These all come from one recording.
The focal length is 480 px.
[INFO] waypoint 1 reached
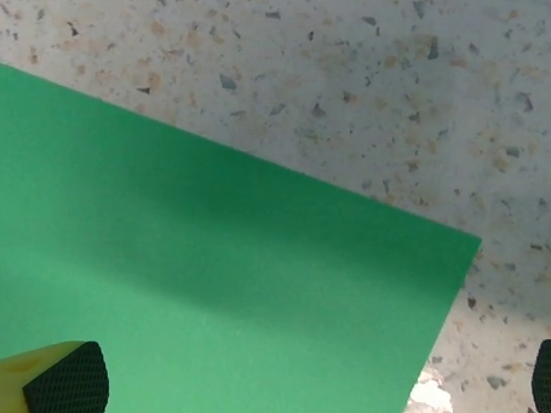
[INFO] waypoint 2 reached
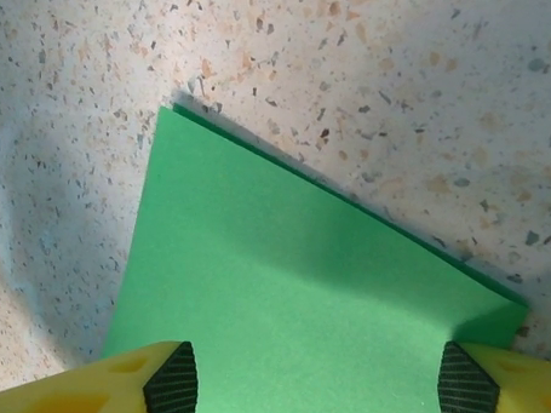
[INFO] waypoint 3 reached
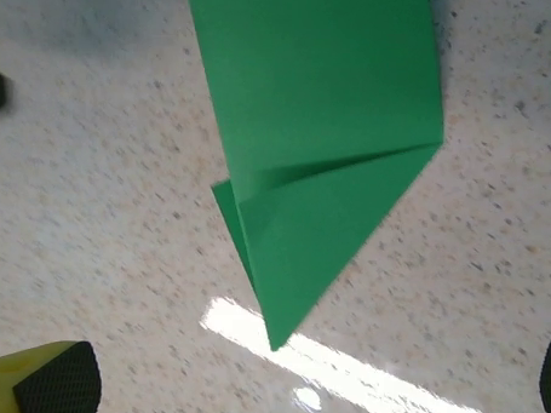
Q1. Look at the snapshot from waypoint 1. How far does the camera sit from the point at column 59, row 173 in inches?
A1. ~4.8 inches

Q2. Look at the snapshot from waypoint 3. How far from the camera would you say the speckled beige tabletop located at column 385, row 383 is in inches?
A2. ~8.5 inches

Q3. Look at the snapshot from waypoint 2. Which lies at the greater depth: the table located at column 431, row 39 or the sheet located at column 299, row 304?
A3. The sheet

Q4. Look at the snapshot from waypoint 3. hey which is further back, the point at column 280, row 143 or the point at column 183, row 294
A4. The point at column 183, row 294

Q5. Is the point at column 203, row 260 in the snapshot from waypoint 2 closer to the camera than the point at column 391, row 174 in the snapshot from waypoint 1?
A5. No

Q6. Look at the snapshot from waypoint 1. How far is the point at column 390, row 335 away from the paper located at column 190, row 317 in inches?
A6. ~2.0 inches

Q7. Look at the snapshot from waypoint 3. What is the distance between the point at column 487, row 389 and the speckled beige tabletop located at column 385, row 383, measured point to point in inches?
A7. ~1.7 inches

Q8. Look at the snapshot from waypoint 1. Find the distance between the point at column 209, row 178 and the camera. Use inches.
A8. ~4.4 inches

